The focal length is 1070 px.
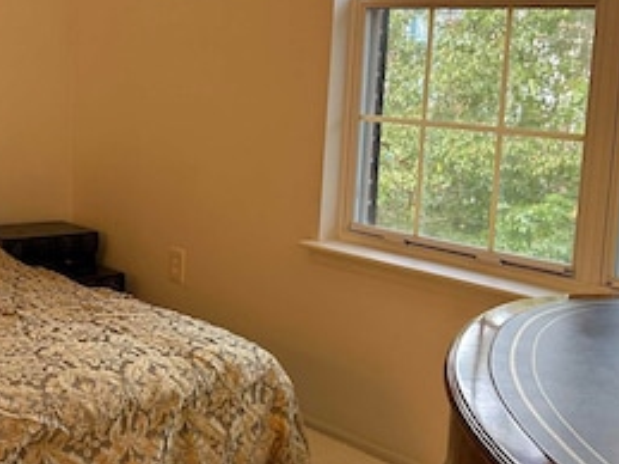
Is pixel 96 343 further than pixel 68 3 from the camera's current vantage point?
No

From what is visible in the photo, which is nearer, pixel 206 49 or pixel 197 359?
pixel 197 359

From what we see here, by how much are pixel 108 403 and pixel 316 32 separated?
1.46 m

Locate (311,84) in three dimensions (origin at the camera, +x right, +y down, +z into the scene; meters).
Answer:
(0.00, -0.46, 3.41)

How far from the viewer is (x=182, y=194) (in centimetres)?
392

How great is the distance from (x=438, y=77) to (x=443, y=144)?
0.20 meters

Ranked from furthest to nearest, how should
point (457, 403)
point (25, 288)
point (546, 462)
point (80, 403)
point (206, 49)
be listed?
point (206, 49)
point (25, 288)
point (80, 403)
point (457, 403)
point (546, 462)

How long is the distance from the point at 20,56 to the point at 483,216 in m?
2.02

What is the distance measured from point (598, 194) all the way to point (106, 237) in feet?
6.96

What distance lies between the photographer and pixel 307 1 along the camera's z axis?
339 centimetres

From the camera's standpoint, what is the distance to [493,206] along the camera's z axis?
3.12 meters

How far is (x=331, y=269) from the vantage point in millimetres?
3435

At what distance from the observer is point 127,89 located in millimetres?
4087

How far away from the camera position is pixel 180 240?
13.0ft

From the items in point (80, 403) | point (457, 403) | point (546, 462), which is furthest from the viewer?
point (80, 403)

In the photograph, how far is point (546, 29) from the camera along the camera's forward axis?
296 cm

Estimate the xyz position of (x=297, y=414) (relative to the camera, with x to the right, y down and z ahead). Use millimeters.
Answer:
(-34, 478, 2819)

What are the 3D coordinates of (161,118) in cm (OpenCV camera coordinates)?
(-55, -42, 395)

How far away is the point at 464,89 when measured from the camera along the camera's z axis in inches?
124

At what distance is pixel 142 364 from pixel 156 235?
1.51 metres

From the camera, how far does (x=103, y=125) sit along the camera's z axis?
422 centimetres

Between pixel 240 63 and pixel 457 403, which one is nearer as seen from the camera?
pixel 457 403

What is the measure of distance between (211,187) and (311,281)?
0.57m
